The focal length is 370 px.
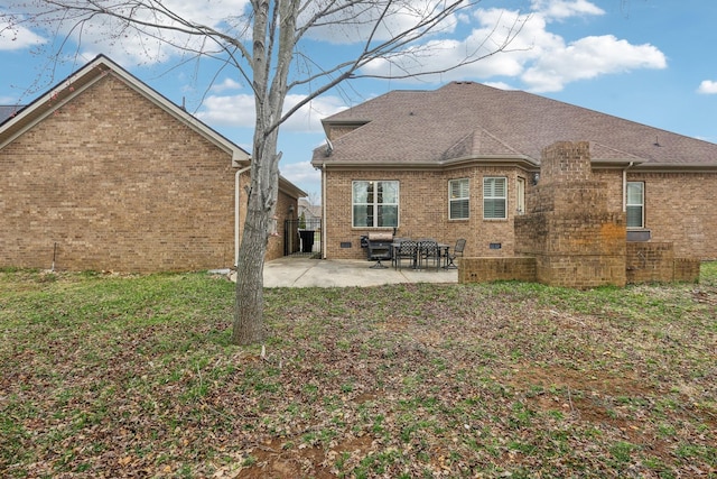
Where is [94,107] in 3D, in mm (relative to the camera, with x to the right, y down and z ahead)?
(-7545, -3780, 10688)

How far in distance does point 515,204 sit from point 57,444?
43.3 ft

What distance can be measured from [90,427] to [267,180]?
2.94m

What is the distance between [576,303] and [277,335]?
16.3ft

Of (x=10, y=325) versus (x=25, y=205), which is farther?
(x=25, y=205)

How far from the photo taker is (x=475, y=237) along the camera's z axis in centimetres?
1300

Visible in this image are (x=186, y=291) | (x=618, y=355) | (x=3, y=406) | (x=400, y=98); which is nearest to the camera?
(x=3, y=406)

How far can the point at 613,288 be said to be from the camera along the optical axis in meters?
7.27

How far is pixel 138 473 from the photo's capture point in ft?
8.50

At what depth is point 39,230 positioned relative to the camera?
1084cm

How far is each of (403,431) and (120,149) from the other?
447 inches

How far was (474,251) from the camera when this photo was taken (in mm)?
13008

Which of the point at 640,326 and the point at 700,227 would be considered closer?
the point at 640,326

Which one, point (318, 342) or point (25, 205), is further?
point (25, 205)

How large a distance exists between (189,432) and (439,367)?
8.01ft

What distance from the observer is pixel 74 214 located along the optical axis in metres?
10.8

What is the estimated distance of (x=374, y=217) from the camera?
1390 cm

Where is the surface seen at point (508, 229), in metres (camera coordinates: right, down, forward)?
(5.23, -0.35, 13.07)

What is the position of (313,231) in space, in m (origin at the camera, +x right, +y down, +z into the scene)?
(-2.43, -0.42, 20.00)

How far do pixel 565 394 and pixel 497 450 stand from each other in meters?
1.21

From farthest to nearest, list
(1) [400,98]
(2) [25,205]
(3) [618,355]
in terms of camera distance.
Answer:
(1) [400,98]
(2) [25,205]
(3) [618,355]

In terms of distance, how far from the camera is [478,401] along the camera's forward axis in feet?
10.8

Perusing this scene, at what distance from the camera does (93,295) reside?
772cm
